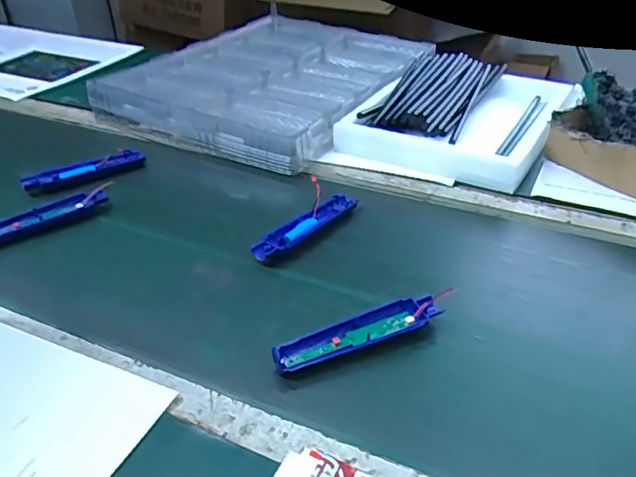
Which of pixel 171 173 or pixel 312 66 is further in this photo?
pixel 312 66

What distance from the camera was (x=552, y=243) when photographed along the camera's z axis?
681mm

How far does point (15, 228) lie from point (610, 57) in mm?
2047

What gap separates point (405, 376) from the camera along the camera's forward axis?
1.778 ft

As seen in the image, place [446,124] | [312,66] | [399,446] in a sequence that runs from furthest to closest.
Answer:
[312,66] > [446,124] > [399,446]

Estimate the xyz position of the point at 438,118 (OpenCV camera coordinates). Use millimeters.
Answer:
(190, -188, 873)

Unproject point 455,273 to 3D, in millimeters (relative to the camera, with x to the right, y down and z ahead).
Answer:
(165, 42, 665)

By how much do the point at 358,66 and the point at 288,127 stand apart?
37.3cm

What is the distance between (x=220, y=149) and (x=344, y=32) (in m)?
0.576

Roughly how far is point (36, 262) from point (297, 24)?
904 mm

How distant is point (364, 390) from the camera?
532 mm

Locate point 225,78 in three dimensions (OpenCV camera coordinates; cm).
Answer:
(-17.0, -29.6, 104.7)

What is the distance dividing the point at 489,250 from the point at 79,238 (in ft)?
1.701

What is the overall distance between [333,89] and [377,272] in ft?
1.606

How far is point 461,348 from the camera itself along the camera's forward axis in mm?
554

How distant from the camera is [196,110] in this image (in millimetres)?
898

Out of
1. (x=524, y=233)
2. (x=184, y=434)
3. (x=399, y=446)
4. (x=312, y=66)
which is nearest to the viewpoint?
(x=184, y=434)

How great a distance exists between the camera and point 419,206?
0.761 m

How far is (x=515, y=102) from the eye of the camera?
37.57 inches

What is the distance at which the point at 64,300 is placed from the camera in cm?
64.5

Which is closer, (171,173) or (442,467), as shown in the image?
(442,467)

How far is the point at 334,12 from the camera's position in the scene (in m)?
2.011

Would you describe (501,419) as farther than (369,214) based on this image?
No
